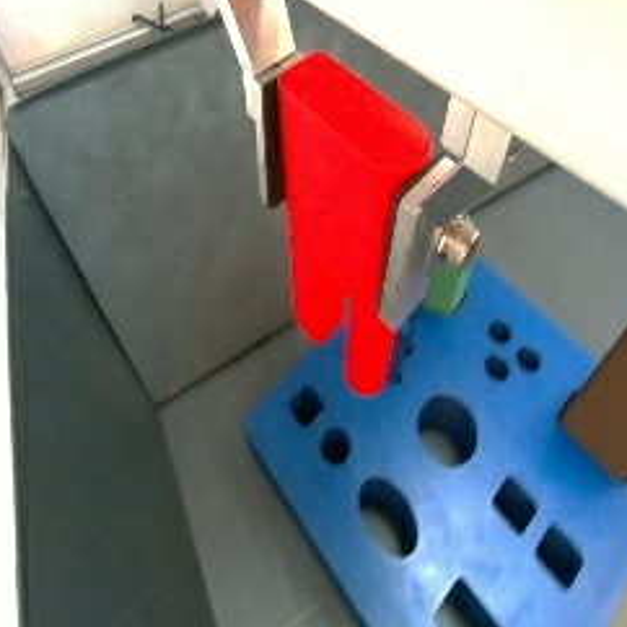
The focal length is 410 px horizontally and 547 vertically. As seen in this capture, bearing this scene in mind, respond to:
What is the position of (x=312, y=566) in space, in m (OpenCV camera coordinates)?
(-0.001, 0.143, 0.303)

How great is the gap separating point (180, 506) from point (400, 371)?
0.194 meters

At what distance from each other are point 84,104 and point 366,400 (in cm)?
28.4

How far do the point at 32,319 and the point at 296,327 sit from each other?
8.60 inches

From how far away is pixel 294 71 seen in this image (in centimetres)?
13.4

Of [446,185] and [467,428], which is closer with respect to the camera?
[446,185]

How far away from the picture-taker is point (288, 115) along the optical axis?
135 mm

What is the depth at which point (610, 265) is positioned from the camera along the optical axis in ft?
1.364

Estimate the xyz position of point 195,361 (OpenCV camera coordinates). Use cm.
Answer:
(-10.8, 3.3, 37.1)

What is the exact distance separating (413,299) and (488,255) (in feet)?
1.112

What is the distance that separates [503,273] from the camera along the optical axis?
1.372ft

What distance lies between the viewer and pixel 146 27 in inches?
28.06

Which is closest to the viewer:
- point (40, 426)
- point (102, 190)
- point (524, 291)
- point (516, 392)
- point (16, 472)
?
point (16, 472)

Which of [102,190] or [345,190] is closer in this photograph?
[345,190]

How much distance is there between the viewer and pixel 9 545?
1.038ft

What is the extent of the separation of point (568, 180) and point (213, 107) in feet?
1.327

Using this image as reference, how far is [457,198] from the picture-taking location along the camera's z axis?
0.106 meters

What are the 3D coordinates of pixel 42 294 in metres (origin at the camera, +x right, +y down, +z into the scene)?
(-0.187, -0.010, 0.277)

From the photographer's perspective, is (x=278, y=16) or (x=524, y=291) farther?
(x=524, y=291)

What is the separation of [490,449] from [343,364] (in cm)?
11.7

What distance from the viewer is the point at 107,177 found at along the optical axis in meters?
0.332

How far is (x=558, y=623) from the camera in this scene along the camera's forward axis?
237 mm

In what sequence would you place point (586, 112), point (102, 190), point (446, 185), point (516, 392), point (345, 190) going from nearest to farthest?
point (586, 112) → point (446, 185) → point (345, 190) → point (516, 392) → point (102, 190)
